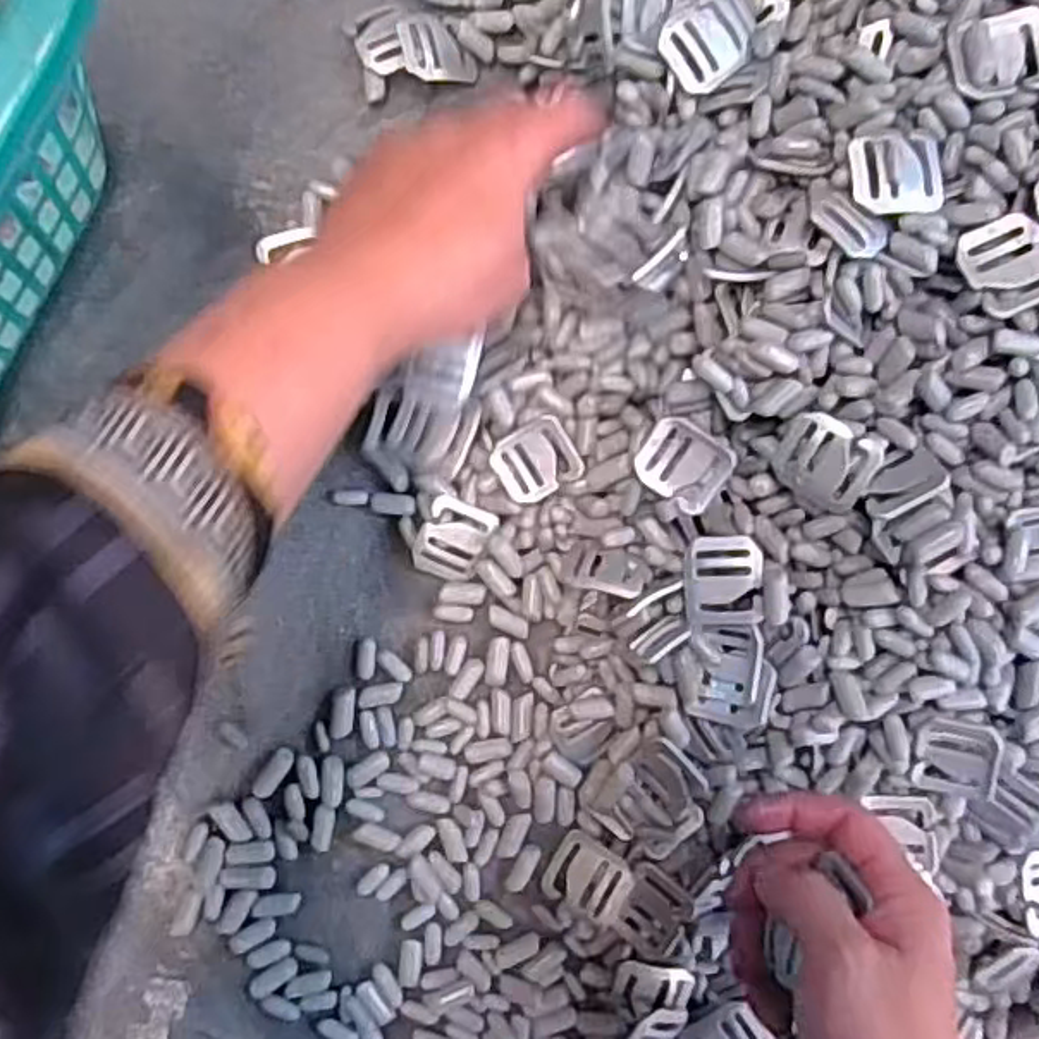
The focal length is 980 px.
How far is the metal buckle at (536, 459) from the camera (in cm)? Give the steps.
Endpoints: (498, 483), (571, 438)
True span ≈ 3.6 cm
Span in pixels = √((571 - 498)² + (483 - 438)²) = 86 px
Distance = focal length · true span / span in pixels = 980 · 3.6 / 86 = 41.0 cm
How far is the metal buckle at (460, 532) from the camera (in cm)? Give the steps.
Endpoints: (469, 504), (435, 576)
True span ≈ 3.5 cm
Span in pixels = √((469 - 435)² + (576 - 504)²) = 80 px
Distance = focal length · true span / span in pixels = 980 · 3.5 / 80 = 42.9 cm
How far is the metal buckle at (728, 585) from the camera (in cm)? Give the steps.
Endpoints: (724, 536), (724, 624)
True span ≈ 3.5 cm
Span in pixels = 624 - 536 = 88 px
Distance = focal length · true span / span in pixels = 980 · 3.5 / 88 = 39.0 cm
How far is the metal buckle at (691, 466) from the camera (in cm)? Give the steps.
Endpoints: (644, 440), (722, 490)
True span ≈ 3.7 cm
Span in pixels = √((722 - 644)² + (490 - 440)²) = 93 px
Distance = focal length · true span / span in pixels = 980 · 3.7 / 93 = 39.0 cm
